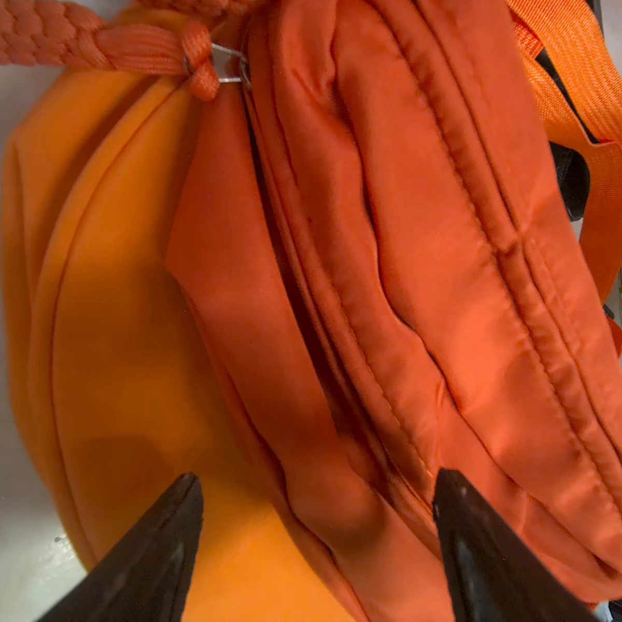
[request] Which way, left or right, should the pinched strap at <53, 33> be pushed, as seen from the camera, to bring it to the middle of the picture?
[reply] Right.
[request] Would the pinched strap at <53, 33> survive a crop that discards the left half of the image?
[reply] No.
